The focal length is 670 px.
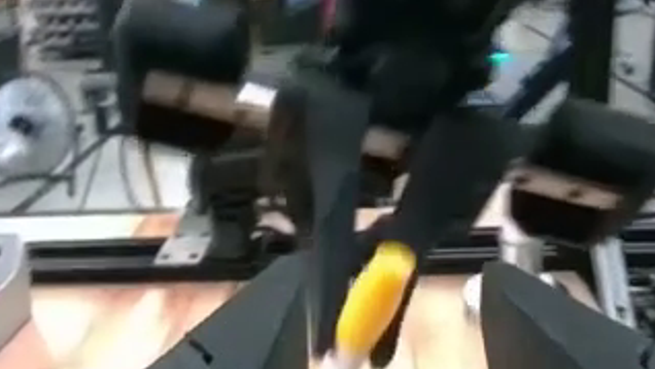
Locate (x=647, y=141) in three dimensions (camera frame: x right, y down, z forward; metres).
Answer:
(0.107, -0.015, 0.220)

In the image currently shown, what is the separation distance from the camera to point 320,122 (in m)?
0.208

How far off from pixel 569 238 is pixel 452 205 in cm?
7.3

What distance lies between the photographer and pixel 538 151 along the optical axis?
0.748ft

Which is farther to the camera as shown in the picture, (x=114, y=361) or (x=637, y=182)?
(x=114, y=361)

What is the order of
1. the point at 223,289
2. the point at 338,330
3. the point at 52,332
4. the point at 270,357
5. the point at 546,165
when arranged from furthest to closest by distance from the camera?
the point at 223,289 > the point at 52,332 > the point at 546,165 > the point at 338,330 > the point at 270,357

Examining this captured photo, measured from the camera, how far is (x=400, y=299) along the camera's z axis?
19.0 centimetres

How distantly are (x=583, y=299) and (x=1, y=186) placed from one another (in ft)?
11.089

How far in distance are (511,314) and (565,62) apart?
57.3 cm

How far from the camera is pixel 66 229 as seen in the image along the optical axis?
0.825 metres

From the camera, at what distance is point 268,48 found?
1.052 meters

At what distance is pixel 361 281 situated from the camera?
0.619ft

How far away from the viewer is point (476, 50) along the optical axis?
0.223m

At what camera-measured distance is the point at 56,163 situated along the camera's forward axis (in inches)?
132.82

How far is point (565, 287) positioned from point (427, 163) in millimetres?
458

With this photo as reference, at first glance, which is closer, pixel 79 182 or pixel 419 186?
pixel 419 186

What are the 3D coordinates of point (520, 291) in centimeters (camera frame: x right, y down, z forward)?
(2.7, 1.5, 9.3)
